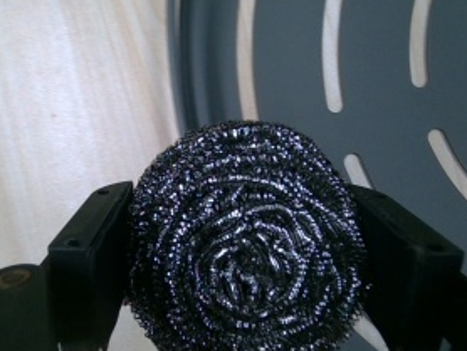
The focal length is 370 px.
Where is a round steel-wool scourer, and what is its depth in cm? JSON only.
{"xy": [247, 256], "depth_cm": 6.7}
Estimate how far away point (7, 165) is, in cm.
18.3
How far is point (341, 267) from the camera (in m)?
0.069
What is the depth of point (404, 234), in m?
0.070
